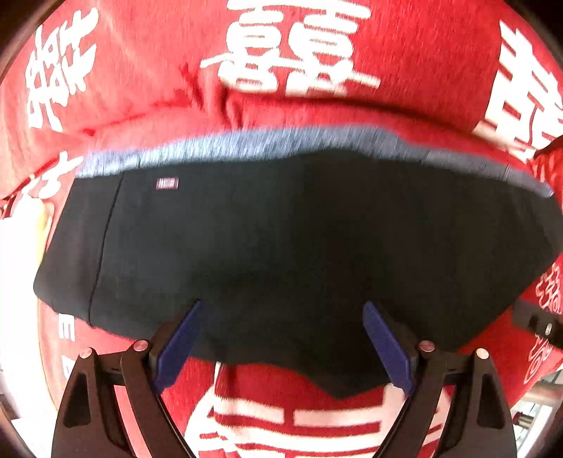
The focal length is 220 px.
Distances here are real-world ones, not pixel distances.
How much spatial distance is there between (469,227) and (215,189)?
0.807 ft

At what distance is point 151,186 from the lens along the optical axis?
17.6 centimetres

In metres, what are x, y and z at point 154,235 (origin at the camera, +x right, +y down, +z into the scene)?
(-0.110, -0.004, 0.165)

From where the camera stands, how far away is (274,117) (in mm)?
225

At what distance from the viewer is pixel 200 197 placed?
0.563 feet

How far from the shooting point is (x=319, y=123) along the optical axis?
0.217 m

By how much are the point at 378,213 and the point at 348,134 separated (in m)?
0.095

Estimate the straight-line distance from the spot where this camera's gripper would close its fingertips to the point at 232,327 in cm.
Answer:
4.4

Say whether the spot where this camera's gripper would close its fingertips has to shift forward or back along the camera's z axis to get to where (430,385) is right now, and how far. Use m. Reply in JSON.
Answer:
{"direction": "back", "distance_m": 0.084}

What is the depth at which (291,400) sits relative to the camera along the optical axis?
0.405 feet

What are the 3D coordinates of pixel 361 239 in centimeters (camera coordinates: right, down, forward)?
(6.0, 0.0, 15.9)

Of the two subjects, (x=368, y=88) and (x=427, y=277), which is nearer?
(x=427, y=277)

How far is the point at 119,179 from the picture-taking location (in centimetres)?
18.3

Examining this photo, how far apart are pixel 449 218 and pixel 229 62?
0.279 meters

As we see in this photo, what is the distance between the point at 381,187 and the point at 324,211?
0.195 feet

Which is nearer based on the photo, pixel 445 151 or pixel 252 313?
pixel 252 313

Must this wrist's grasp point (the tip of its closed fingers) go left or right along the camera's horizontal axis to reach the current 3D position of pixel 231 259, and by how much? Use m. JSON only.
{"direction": "left", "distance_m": 0.038}

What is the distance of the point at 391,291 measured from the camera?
145 mm

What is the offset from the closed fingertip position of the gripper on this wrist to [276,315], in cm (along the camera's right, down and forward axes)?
(-0.4, 1.7, 1.3)

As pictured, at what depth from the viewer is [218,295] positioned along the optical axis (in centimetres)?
14.9

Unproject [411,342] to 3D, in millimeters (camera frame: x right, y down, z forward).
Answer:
(51, 41, 68)

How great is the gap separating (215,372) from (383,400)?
0.415 feet

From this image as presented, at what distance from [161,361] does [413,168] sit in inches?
9.47

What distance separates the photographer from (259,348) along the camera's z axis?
13.6 cm
